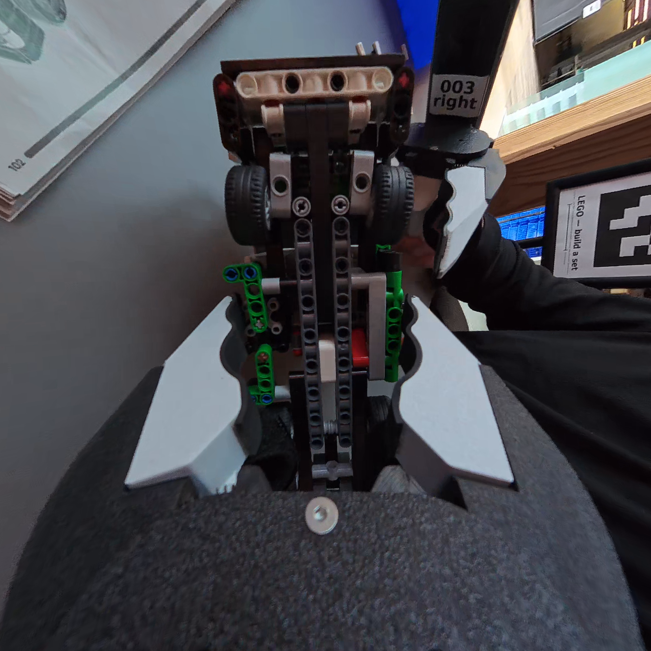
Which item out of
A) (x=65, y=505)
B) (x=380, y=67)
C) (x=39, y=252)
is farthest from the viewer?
(x=39, y=252)

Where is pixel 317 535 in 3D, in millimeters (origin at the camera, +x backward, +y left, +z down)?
(-47, 1, 36)

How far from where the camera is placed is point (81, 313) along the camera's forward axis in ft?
0.407

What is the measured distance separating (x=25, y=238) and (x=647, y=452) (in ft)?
1.639

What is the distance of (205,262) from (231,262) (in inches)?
0.68

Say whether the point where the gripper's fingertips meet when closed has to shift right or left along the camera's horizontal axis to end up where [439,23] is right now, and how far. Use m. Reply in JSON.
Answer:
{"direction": "right", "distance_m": 0.073}

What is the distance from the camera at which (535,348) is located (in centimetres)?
36.7

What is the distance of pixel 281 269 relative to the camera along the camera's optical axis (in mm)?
121

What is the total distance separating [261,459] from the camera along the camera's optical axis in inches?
4.06

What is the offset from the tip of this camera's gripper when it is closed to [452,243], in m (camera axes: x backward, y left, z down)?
(-0.003, -0.072, -0.032)

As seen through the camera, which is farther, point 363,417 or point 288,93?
point 363,417

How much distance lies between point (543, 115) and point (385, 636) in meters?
5.762

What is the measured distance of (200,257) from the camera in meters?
0.163

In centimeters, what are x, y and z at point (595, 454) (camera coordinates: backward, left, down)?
(-28.5, -28.1, 13.5)

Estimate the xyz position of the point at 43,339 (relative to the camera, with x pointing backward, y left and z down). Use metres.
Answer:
(-0.115, 0.119, 0.006)

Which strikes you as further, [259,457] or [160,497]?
[259,457]

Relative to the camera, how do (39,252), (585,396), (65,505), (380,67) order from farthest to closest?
(585,396) → (39,252) → (380,67) → (65,505)

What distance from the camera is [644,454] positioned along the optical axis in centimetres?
27.3

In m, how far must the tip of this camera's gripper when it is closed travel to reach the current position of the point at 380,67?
0.096

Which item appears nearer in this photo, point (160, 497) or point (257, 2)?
point (160, 497)

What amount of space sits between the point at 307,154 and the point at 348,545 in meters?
0.120

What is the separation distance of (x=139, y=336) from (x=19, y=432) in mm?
56

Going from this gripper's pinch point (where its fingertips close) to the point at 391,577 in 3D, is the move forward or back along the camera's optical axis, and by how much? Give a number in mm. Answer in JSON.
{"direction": "back", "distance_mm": 110}

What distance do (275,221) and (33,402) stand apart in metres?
0.125

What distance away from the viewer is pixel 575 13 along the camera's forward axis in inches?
185.87

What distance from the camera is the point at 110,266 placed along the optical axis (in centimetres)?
13.2

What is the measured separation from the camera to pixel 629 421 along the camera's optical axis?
0.940 feet
